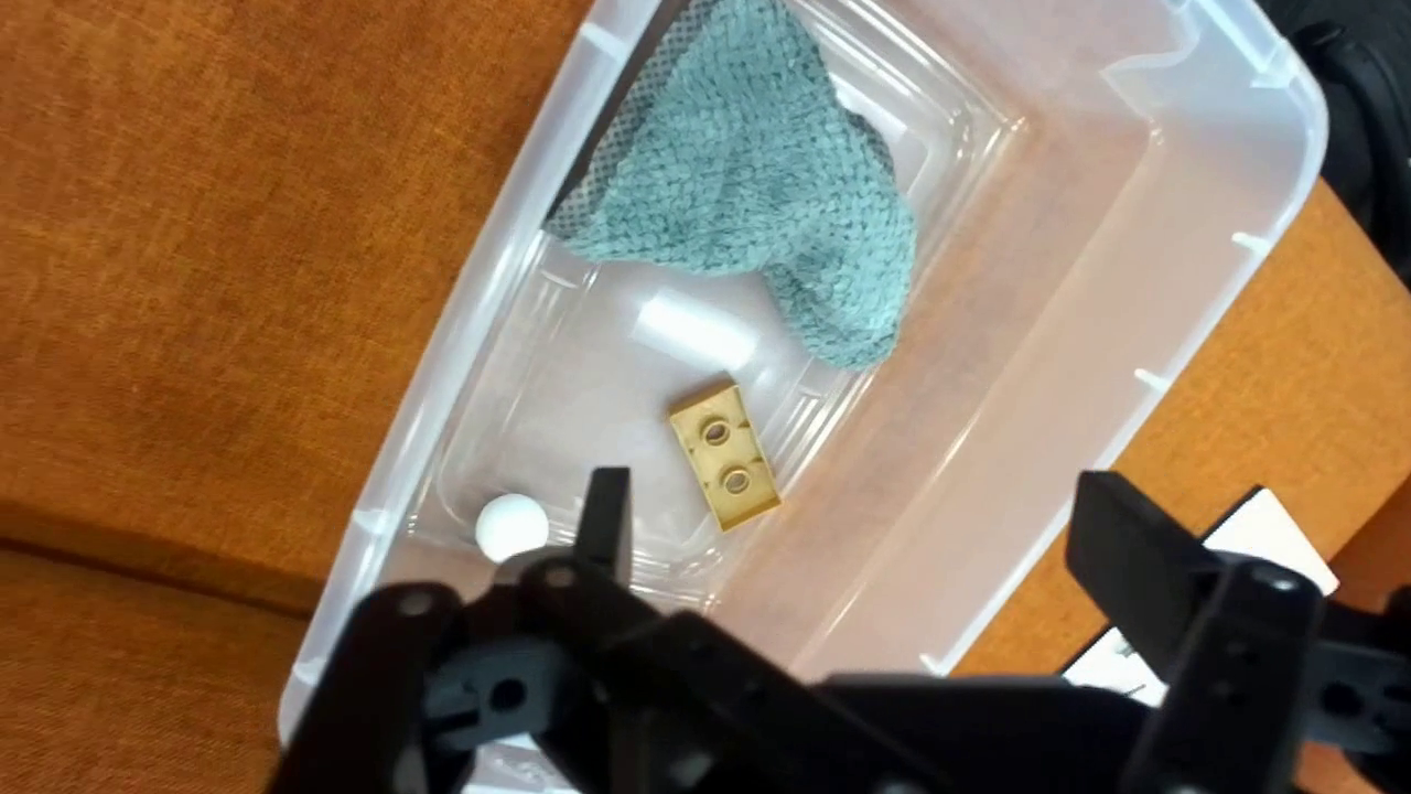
Width of the white ball please. Report lengths in mm. Digits only.
Answer:
38
